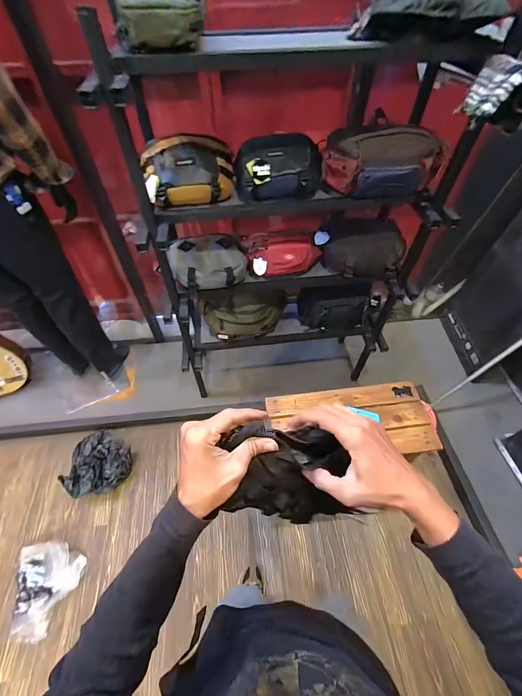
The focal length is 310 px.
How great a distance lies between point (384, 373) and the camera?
6.456ft

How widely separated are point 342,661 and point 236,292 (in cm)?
107.6

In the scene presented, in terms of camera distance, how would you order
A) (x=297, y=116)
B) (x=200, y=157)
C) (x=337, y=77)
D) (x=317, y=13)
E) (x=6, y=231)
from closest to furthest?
(x=200, y=157)
(x=6, y=231)
(x=317, y=13)
(x=337, y=77)
(x=297, y=116)

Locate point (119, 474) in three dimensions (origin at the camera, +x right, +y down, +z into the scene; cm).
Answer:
(-63.0, 56.1, 134.7)

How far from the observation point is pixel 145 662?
0.319 m

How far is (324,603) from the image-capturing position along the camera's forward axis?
1.153 metres

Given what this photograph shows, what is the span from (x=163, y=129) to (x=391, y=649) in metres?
2.086

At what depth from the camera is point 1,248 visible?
0.964 metres

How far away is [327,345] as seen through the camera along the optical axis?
1.801 meters

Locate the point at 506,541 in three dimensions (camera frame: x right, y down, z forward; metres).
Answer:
(1.025, 0.810, 1.282)

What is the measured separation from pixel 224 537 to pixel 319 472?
1.177 meters

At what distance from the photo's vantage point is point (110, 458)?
55.78 inches

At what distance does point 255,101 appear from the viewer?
1454mm

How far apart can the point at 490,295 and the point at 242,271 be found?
4.343ft

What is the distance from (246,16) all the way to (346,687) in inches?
67.69

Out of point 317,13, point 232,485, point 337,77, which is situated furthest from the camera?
point 337,77

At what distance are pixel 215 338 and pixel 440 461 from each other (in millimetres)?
1168

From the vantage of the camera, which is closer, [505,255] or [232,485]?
[232,485]

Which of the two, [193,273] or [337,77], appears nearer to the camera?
[193,273]

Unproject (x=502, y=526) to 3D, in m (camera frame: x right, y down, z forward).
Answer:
(1.025, 0.760, 1.304)

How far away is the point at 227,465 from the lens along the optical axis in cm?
31.2

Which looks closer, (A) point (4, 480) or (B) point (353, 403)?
(B) point (353, 403)

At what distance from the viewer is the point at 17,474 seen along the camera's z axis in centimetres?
143.9
